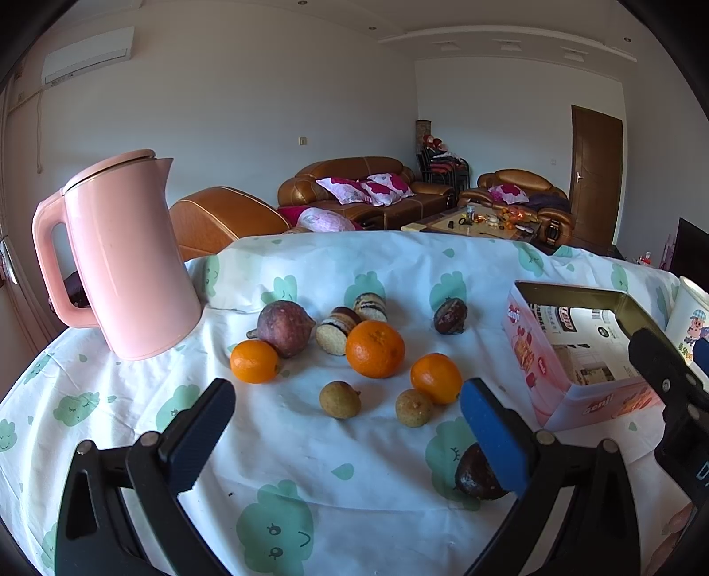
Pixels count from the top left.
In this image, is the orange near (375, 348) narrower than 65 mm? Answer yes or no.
Yes
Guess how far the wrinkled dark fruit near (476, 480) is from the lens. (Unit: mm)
It's 105 mm away.
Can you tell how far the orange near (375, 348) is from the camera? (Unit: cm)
Somewhere near 19.8 cm.
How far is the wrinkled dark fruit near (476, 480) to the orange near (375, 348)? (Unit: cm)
Close to 11.8 cm.
